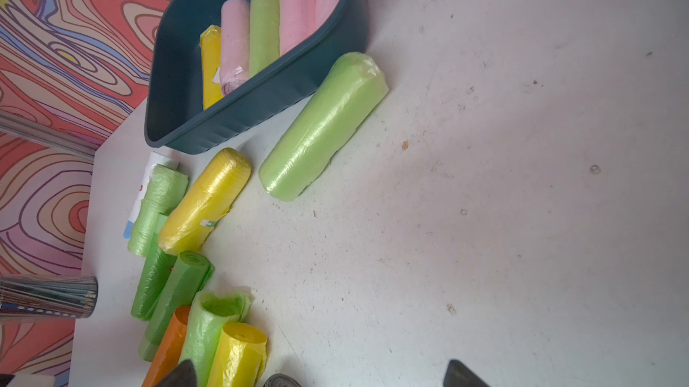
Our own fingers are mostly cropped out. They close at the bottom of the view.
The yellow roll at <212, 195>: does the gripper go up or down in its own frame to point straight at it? down
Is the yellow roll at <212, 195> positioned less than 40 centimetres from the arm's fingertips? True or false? true
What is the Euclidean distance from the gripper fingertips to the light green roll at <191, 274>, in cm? around 30.1 centimetres
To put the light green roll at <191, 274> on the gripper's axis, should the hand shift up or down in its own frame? down
